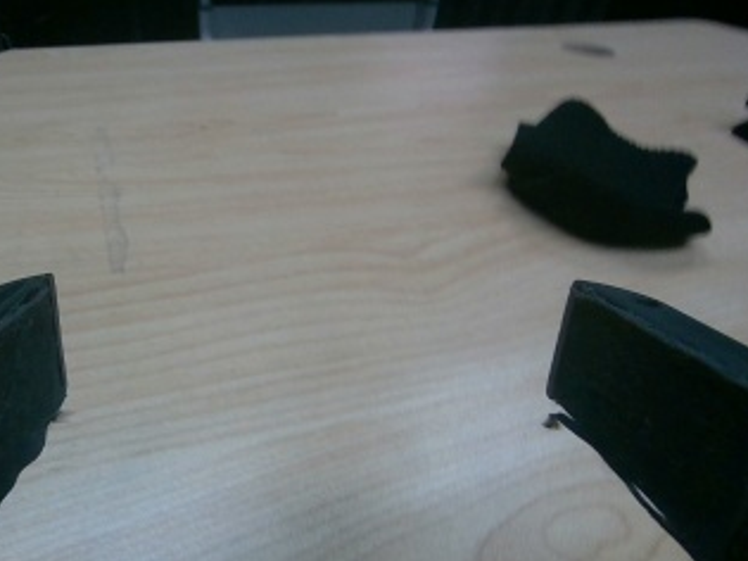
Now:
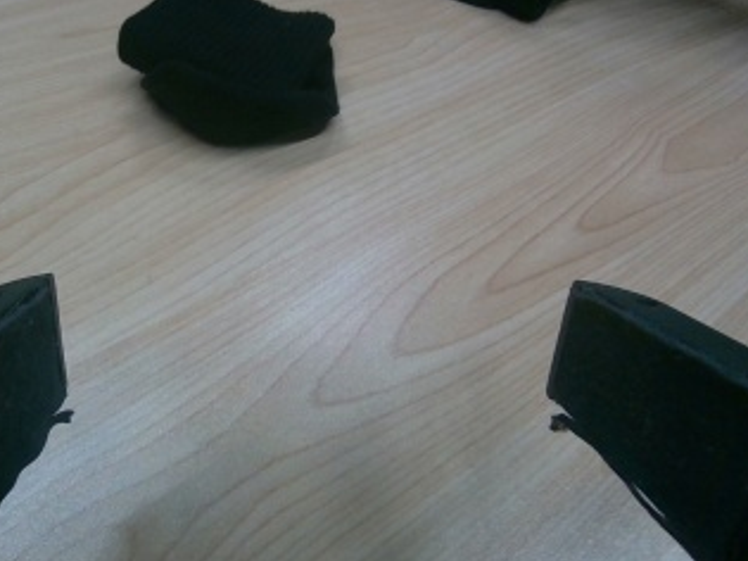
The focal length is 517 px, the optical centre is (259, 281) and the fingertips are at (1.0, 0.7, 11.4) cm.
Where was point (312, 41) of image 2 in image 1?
[679, 174]
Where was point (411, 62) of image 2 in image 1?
out of view
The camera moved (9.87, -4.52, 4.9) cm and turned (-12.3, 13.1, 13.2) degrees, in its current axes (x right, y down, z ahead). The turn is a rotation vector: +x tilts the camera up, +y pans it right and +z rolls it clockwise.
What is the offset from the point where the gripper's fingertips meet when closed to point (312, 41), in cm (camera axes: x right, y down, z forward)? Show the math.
Same point in image 1: (679, 174)
Lens distortion: small
With the camera's turn undone = (679, 174) rotated by (12.3, -13.1, -13.2) degrees = (493, -2)
Parallax in x = 493 - 312 = 181 px
Pixels from centre = 493 - 259 = 234 px
Depth = (focal length * move right - pixels from centre * move ahead) / parallax = (517 * 9.87 - 234 * 4.9) / 181 = (5102.79 - 1146.6) / 181 = 3956.19 / 181 = 21.9 cm
Right of the camera = (x - centre x) * depth / focal length = (312 - 259) * 21.9 / 517 = 2.2 cm
Down from the camera = (y - centre y) * depth / focal length = (41 - 281) * 21.9 / 517 = -10.2 cm
From the fingertips = (right, down, depth) - fingertips = (2.2, -10.2, 21.9) - (1.0, 0.7, 11.4) = (1.2, -10.9, 10.5) cm
Between the fingers? no
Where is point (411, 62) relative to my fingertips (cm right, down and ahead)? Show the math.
Same point in image 1: out of view, so can't triangulate
Depth ~ 25.0 cm
Right of the camera = (x - centre x) * depth / focal length = (411 - 259) * 25.0 / 517 = 7.4 cm
Down from the camera = (y - centre y) * depth / focal length = (62 - 281) * 25.0 / 517 = -10.6 cm
From the fingertips = (right, down, depth) - fingertips = (7.4, -10.6, 25.0) - (1.0, 0.7, 11.4) = (6.4, -11.3, 13.6) cm
Between the fingers? no
